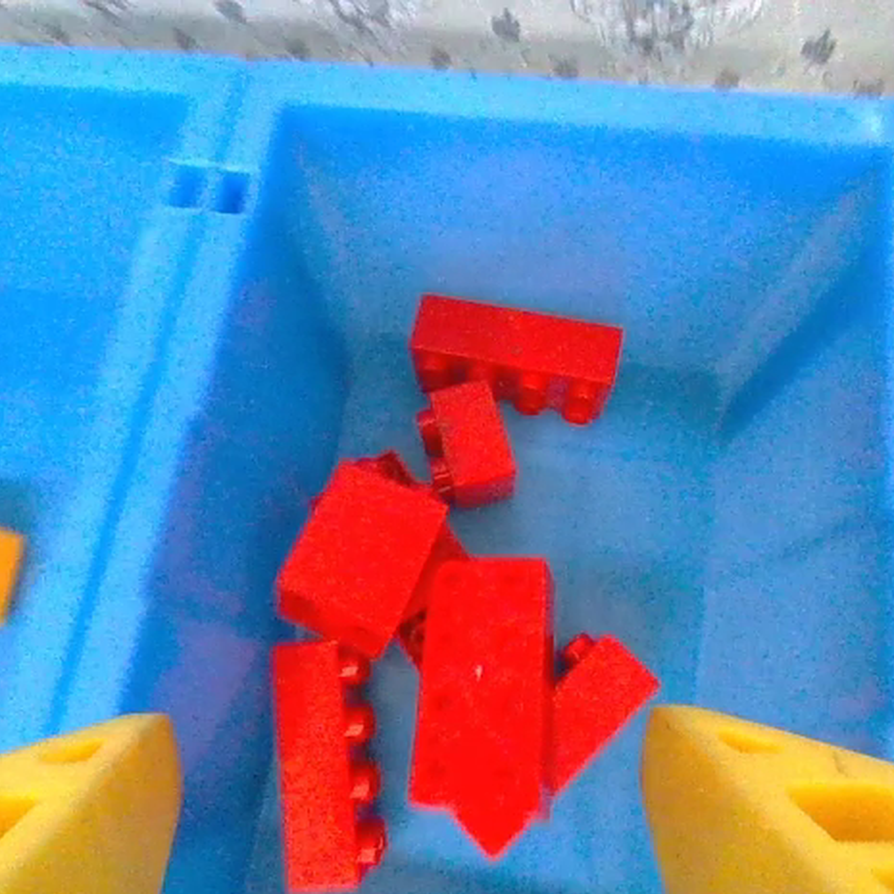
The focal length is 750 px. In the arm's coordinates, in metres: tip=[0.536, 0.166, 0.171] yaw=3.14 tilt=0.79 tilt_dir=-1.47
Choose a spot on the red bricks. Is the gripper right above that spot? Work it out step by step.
Red bricks: at (439, 654)
Going straight down, the gripper lands at: (452, 739)
Gap right in the picture ≈ -0.003 m
Gap up in the picture ≈ 0.021 m
Picture right, in the arm's axes = (cos(yaw), sin(yaw)) = (cos(3.14), sin(3.14)) = (-1.000, 0.002)
Picture up, in the arm's axes = (-sin(yaw), cos(yaw)) = (-0.002, -1.000)
Move = gap right × picture right + gap up × picture up = -0.003 × (-1.000, 0.002) + 0.021 × (-0.002, -1.000) = (0.003, -0.021) m
Target = tip + move = (0.536, 0.166) + (0.003, -0.021) = (0.539, 0.145) m
Distance to move = √(0.003² + (-0.021)²) = 0.021 m
Lined up (within 0.02 m)? 0.021 ≥ 0.02, so no
